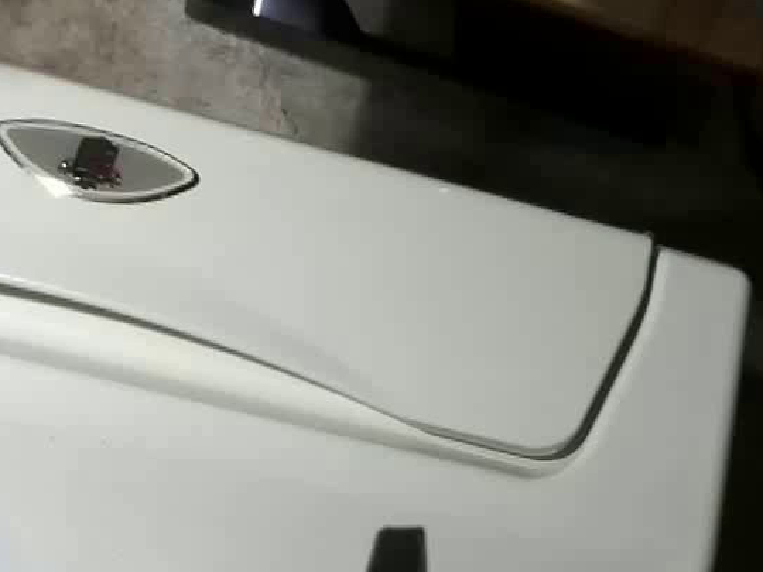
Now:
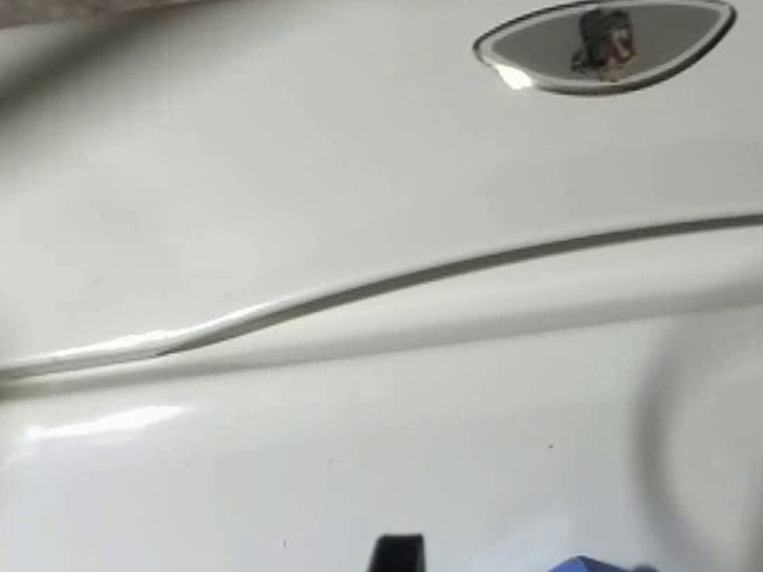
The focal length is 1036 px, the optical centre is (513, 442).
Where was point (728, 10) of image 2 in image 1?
[192, 175]
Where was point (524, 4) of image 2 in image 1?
[49, 113]
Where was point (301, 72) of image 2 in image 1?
out of view
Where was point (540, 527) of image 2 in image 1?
out of view
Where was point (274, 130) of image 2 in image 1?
out of view
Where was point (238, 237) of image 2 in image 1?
out of view
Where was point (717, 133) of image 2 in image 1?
[142, 254]
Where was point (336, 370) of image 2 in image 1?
out of view
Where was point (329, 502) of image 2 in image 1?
out of view
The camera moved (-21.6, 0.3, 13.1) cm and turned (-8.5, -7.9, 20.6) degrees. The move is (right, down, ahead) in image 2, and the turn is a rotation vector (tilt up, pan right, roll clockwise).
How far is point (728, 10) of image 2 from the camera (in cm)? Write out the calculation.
In image 1: (192, 175)
Lens distortion: small
Corrected for the turn = (192, 175) rotated by (8.5, 7.9, -20.6) degrees = (231, 129)
Disparity in x = 231 - 728 = -497 px
Pixels from centre = 231 - 513 = -282 px
Depth = (focal length * move right - pixels from centre * move ahead) / disparity = (1036 * (-21.6) - (-282) * 13.1) / (-497) = (-22377.6 - (-3694.2)) / (-497) = -18683.4 / (-497) = 37.6 cm
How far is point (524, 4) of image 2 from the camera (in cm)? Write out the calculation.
In image 1: (49, 113)
Lens distortion: small
Corrected for the turn = (49, 113) rotated by (8.5, 7.9, -20.6) degrees = (82, 125)
Disparity in x = 82 - 524 = -442 px
Pixels from centre = 82 - 513 = -431 px
Depth = (focal length * move right - pixels from centre * move ahead) / disparity = (1036 * (-21.6) - (-431) * 13.1) / (-442) = (-22377.6 - (-5646.1)) / (-442) = -16731.5 / (-442) = 37.9 cm
